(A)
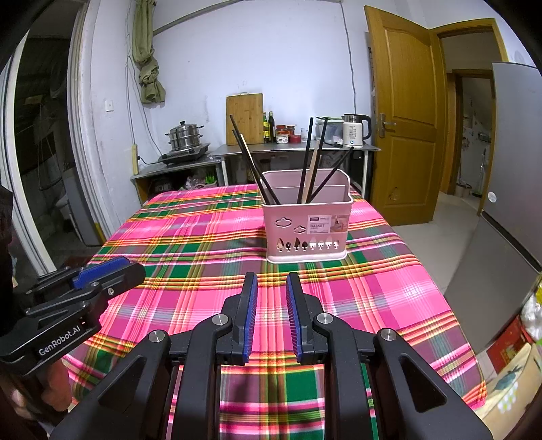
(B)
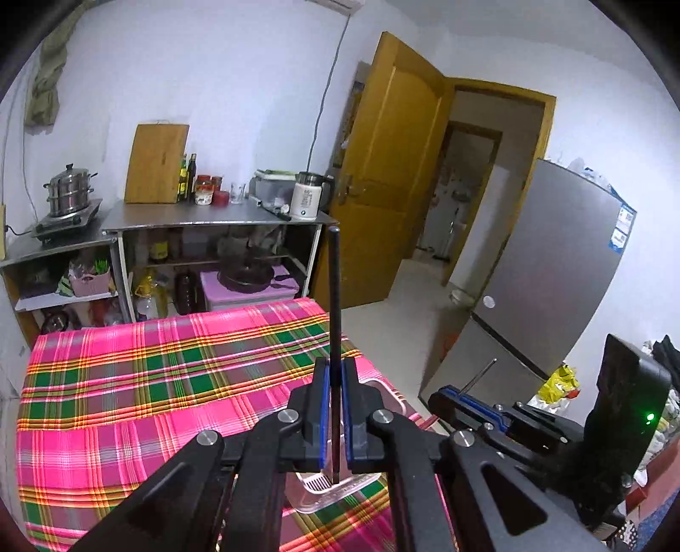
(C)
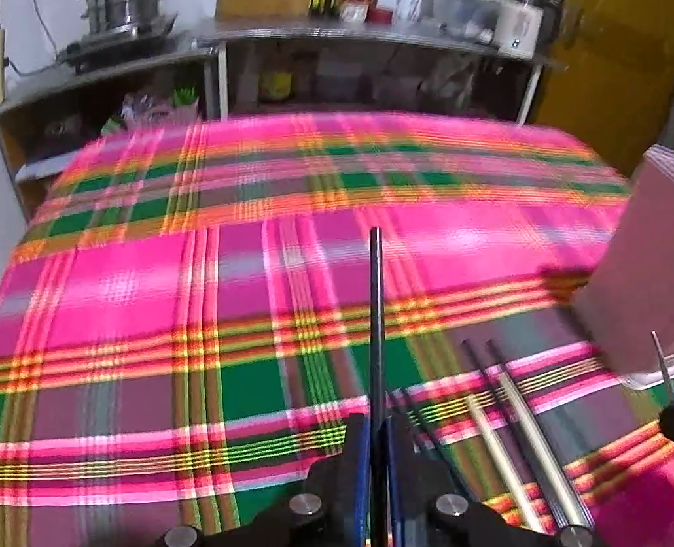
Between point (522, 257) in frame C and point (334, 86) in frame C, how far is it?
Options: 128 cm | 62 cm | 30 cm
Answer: 128 cm
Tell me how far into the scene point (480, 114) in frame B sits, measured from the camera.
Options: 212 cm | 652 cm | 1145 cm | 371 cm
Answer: 212 cm
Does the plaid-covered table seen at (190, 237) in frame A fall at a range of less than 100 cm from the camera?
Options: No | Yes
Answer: Yes
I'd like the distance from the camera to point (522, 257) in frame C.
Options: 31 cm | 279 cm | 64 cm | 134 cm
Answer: 31 cm
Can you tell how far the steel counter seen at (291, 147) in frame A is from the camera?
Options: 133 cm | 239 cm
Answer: 133 cm
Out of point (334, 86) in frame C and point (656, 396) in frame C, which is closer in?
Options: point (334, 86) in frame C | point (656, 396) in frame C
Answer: point (656, 396) in frame C
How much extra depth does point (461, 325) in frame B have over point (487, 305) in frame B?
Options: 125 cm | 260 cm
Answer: 125 cm
